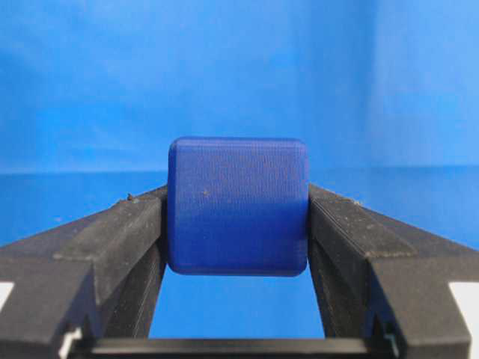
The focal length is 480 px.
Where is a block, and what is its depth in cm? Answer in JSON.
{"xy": [238, 205], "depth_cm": 14.4}
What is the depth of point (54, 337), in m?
0.09
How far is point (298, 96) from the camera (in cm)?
40.4
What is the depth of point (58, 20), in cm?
41.2
